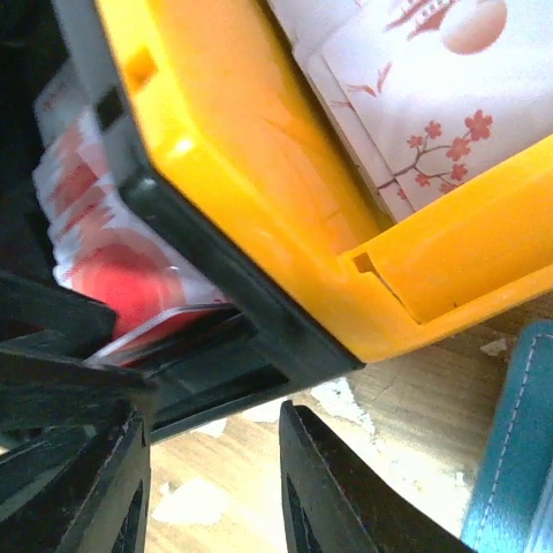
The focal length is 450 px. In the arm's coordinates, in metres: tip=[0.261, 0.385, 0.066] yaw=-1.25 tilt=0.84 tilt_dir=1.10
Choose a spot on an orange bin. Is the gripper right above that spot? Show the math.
Orange bin: pixel (245, 207)
Spot straight below the gripper: (267, 417)
Gap right in the image ≈ 0.020 m, after correcting for the viewing angle (in raw pixels, the point is left of the landing spot)
Gap up in the image ≈ 0.042 m
Image right, in the arm's axes = (cos(yaw), sin(yaw)) = (cos(-1.25), sin(-1.25)) = (0.315, -0.949)
Image up, in the arm's axes = (-sin(yaw), cos(yaw)) = (0.949, 0.315)
Move = gap right × image right + gap up × image up = 0.020 × (0.315, -0.949) + 0.042 × (0.949, 0.315) = (0.046, -0.006) m
Goal = tip + move = (0.261, 0.385) + (0.046, -0.006) = (0.307, 0.379) m
Length of the move = √(0.046² + (-0.006)²) = 0.046 m
Lined up (within 0.02 m)? 0.046 ≥ 0.02, so no
